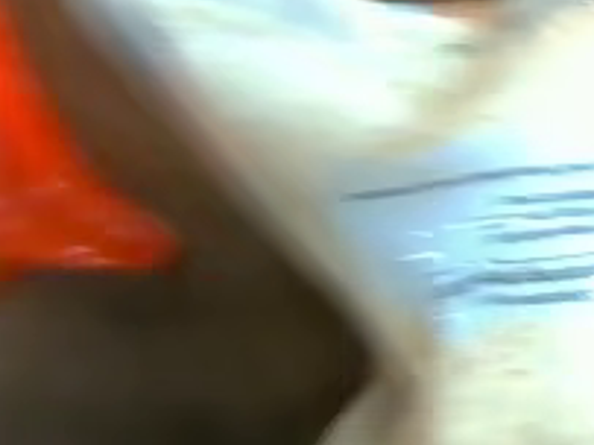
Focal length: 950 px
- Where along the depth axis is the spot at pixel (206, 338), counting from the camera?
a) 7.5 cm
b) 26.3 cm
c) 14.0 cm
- b
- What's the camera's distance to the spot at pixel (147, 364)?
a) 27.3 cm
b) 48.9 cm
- a
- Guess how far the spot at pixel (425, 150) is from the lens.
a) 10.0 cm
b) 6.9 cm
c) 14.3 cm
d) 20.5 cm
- c
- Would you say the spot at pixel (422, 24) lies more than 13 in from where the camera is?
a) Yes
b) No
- b
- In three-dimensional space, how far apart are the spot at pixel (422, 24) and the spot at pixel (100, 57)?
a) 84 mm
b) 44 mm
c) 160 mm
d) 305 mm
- a
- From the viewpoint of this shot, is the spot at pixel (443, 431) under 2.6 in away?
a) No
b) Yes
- a
